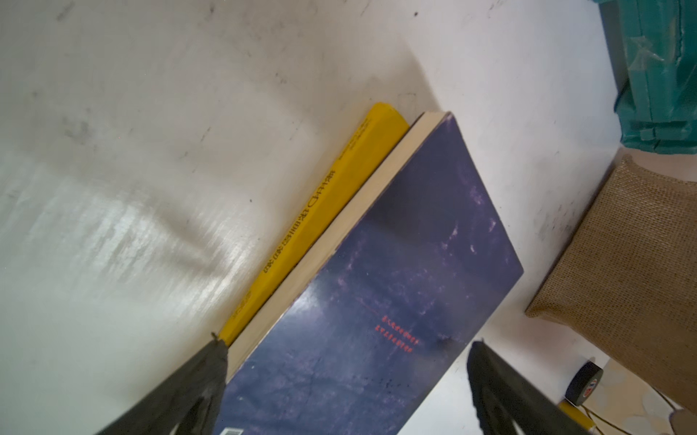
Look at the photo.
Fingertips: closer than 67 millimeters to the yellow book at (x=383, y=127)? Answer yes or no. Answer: no
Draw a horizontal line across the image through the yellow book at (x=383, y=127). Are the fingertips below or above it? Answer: below
